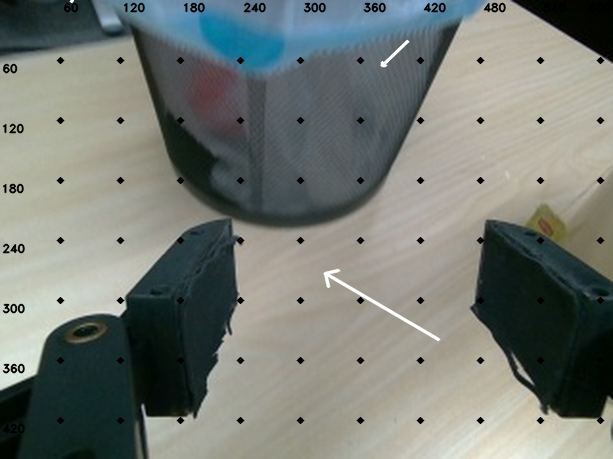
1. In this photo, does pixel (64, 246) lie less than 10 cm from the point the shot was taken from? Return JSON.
{"result": false}
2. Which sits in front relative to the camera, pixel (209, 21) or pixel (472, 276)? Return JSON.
{"result": "pixel (209, 21)"}
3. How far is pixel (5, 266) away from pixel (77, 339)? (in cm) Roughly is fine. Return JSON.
{"result_cm": 25}
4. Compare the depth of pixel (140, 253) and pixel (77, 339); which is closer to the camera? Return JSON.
{"result": "pixel (77, 339)"}
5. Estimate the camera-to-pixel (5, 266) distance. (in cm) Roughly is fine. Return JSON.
{"result_cm": 27}
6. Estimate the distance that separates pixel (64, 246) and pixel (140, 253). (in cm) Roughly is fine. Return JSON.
{"result_cm": 5}
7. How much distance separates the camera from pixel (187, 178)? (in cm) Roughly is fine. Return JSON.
{"result_cm": 31}
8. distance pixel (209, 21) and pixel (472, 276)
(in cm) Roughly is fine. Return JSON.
{"result_cm": 24}
